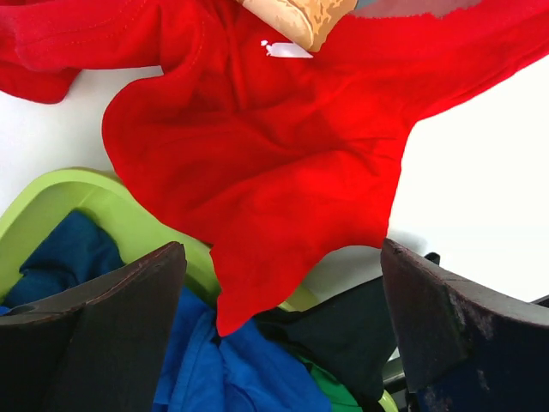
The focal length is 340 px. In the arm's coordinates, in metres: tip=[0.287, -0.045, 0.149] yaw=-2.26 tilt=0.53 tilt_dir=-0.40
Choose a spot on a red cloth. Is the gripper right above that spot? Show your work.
Red cloth: at (266, 156)
Where the gripper would land: (306, 180)
Offset right in the image ~ -0.033 m
Offset up in the image ~ 0.014 m
Image right, in the arm's axes = (cos(yaw), sin(yaw)) = (cos(-2.26), sin(-2.26)) = (-0.636, -0.772)
Image up, in the arm's axes = (-sin(yaw), cos(yaw)) = (0.772, -0.636)
Move = offset right * image right + offset up * image up = -0.033 * (-0.636, -0.772) + 0.014 * (0.772, -0.636) = (0.032, 0.017) m
Goal = tip + move = (0.287, -0.045) + (0.032, 0.017) = (0.319, -0.028) m
Distance to move = sqrt(0.032**2 + 0.017**2) = 0.036 m
Lined up (within 0.02 m)? 0.036 >= 0.02, so no
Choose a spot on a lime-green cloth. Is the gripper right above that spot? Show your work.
Lime-green cloth: at (324, 382)
Where the gripper would land: (306, 180)
Offset right in the image ~ 0.021 m
Offset up in the image ~ -0.148 m
Image right, in the arm's axes = (cos(yaw), sin(yaw)) = (cos(-2.26), sin(-2.26)) = (-0.636, -0.772)
Image up, in the arm's axes = (-sin(yaw), cos(yaw)) = (0.772, -0.636)
Move = offset right * image right + offset up * image up = 0.021 * (-0.636, -0.772) + (-0.148) * (0.772, -0.636) = (-0.128, 0.078) m
Goal = tip + move = (0.287, -0.045) + (-0.128, 0.078) = (0.159, 0.033) m
Distance to move = sqrt((-0.128)**2 + 0.078**2) = 0.150 m
Lined up (within 0.02 m)? 0.150 >= 0.02, so no
